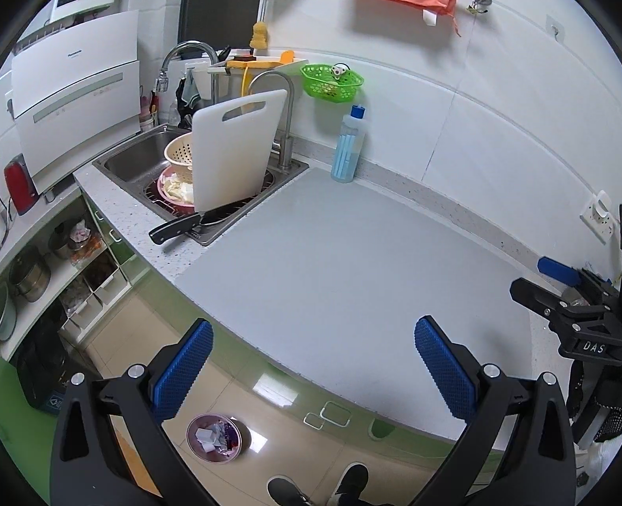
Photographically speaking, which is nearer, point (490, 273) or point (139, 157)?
point (490, 273)

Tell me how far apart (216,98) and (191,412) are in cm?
124.5

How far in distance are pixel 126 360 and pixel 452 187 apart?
1.567 meters

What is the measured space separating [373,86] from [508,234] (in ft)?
1.791

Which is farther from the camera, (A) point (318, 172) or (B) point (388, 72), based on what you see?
(A) point (318, 172)

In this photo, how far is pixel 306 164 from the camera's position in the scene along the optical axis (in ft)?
2.204

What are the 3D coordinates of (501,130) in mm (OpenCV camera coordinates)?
(458, -292, 389)

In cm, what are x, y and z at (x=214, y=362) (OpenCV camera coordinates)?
(-46.5, 52.8, 101.5)

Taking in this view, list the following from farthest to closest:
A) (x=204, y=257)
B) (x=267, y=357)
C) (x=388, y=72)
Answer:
1. (x=388, y=72)
2. (x=204, y=257)
3. (x=267, y=357)

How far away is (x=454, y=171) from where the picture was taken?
52.6cm

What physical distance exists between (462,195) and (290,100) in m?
0.511

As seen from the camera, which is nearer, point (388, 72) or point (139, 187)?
point (388, 72)

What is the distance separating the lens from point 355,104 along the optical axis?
0.550 meters

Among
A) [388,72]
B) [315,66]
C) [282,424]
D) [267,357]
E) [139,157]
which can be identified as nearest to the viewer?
[267,357]

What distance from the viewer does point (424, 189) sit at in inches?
23.40

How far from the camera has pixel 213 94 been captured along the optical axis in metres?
0.578

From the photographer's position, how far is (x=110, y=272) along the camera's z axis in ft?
3.291

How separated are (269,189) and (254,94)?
237mm

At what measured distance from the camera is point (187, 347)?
0.269 feet

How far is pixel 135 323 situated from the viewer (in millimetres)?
1046

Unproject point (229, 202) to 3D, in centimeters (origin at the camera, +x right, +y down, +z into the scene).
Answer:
(-18.3, -11.2, 51.4)

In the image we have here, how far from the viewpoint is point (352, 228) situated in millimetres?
513

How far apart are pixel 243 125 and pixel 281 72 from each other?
182mm
